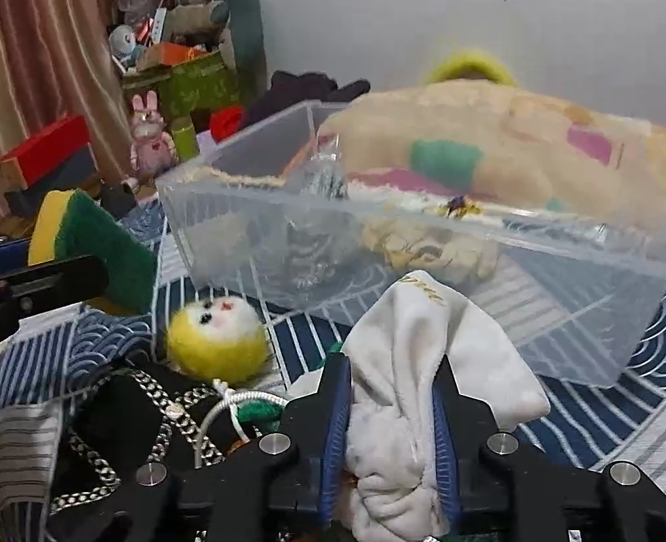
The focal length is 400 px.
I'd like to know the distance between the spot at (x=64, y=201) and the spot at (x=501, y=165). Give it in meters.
About 0.48 m.
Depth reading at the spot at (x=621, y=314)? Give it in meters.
About 0.12 m.
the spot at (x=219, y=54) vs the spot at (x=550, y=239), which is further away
The spot at (x=219, y=54).
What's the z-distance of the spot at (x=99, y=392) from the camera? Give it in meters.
About 0.16 m.
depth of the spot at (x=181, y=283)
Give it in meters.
About 0.27 m.
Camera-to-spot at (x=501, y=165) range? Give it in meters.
About 0.48 m.
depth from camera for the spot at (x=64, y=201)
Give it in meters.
About 0.14 m.
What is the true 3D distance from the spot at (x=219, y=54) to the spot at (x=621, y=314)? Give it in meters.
About 1.71 m.
